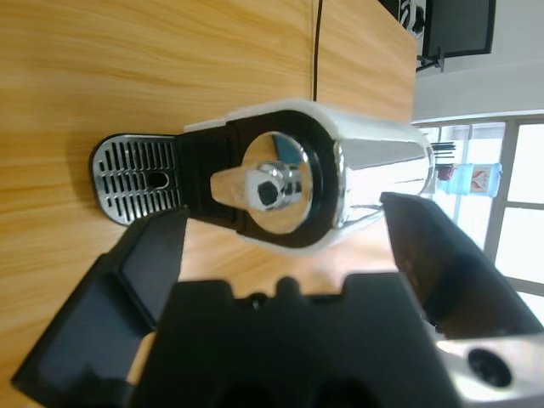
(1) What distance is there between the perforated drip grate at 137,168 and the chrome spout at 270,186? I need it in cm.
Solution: 15.5 cm
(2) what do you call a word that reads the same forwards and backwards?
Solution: a palindrome
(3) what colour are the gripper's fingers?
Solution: they're black.
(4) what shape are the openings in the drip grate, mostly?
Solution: they're mostly long, narrow slots.
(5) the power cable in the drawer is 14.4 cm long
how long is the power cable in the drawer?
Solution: it's 14.4 cm long.
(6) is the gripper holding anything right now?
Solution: no, there's nothing between its open fingers.
